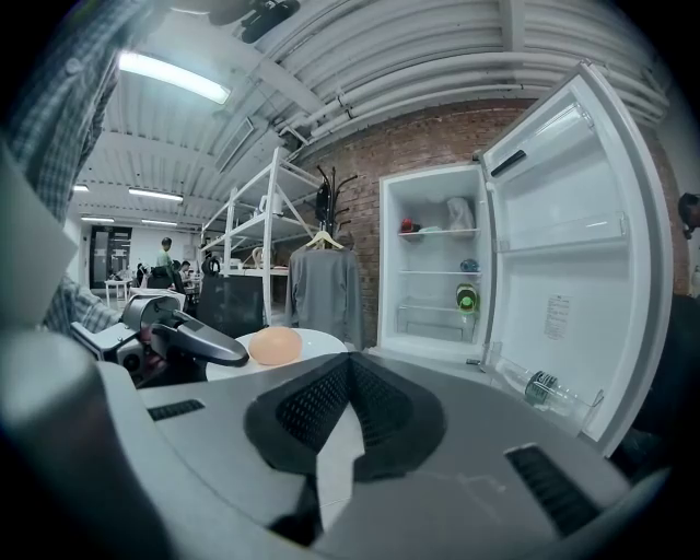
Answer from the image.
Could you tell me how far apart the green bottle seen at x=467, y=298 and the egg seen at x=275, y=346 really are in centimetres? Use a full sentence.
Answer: From the green bottle seen at x=467, y=298 to the egg seen at x=275, y=346 it is 74.9 cm.
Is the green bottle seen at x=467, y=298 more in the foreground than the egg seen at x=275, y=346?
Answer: No
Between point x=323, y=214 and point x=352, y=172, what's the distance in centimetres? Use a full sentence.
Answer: A straight line from point x=323, y=214 to point x=352, y=172 would be 76.8 cm long.
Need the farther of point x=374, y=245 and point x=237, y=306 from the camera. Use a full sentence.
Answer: Between point x=374, y=245 and point x=237, y=306, the object deeper in the scene is point x=374, y=245.
